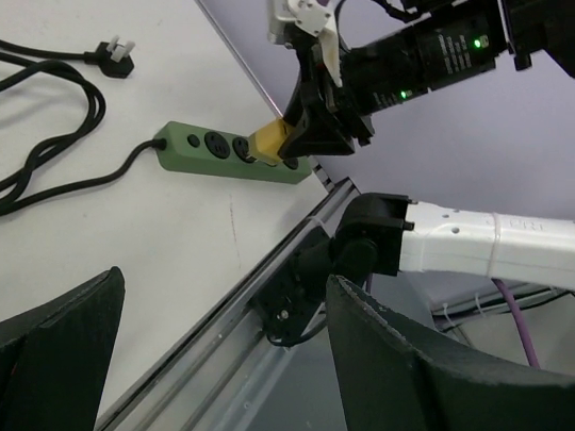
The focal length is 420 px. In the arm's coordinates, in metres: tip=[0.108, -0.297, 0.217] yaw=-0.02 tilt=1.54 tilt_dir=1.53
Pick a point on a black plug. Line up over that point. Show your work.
Black plug: pixel (110, 56)
Where the gripper would land: (25, 396)
Error right in the image ≈ -0.030 m, ignoring height (the point only appears right of the landing spot because of the viewpoint)
Error up in the image ≈ 0.342 m
Image right, in the arm's axes = (cos(yaw), sin(yaw)) = (cos(-0.02), sin(-0.02)) = (1.000, -0.020)
Image up, in the arm's axes = (-sin(yaw), cos(yaw)) = (0.020, 1.000)
Move = error right × image right + error up × image up = -0.030 × (1.000, -0.020) + 0.342 × (0.020, 1.000) = (-0.023, 0.343) m
Goal = tip + move = (0.108, -0.297) + (-0.023, 0.343) = (0.085, 0.046) m
Distance to move = √((-0.023)² + 0.343²) = 0.344 m
Lined up before moving (within 0.02 m)? 0.344 ≥ 0.02, so no
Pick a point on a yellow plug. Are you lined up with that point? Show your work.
Yellow plug: pixel (266, 142)
Where the gripper would land: (25, 396)
Error right in the image ≈ 0.128 m
Error up in the image ≈ 0.262 m
Image right, in the arm's axes = (cos(yaw), sin(yaw)) = (cos(-0.02), sin(-0.02)) = (1.000, -0.020)
Image up, in the arm's axes = (-sin(yaw), cos(yaw)) = (0.020, 1.000)
Move = error right × image right + error up × image up = 0.128 × (1.000, -0.020) + 0.262 × (0.020, 1.000) = (0.133, 0.259) m
Goal = tip + move = (0.108, -0.297) + (0.133, 0.259) = (0.241, -0.038) m
Distance to move = √(0.133² + 0.259²) = 0.291 m
Lined up (within 0.02 m)? 0.291 ≥ 0.02, so no
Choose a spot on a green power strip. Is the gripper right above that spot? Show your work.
Green power strip: pixel (200, 150)
Where the gripper would land: (25, 396)
Error right in the image ≈ 0.091 m
Error up in the image ≈ 0.275 m
Image right, in the arm's axes = (cos(yaw), sin(yaw)) = (cos(-0.02), sin(-0.02)) = (1.000, -0.020)
Image up, in the arm's axes = (-sin(yaw), cos(yaw)) = (0.020, 1.000)
Move = error right × image right + error up × image up = 0.091 × (1.000, -0.020) + 0.275 × (0.020, 1.000) = (0.097, 0.273) m
Goal = tip + move = (0.108, -0.297) + (0.097, 0.273) = (0.205, -0.024) m
Distance to move = √(0.097² + 0.273²) = 0.290 m
Lined up (within 0.02 m)? 0.290 ≥ 0.02, so no
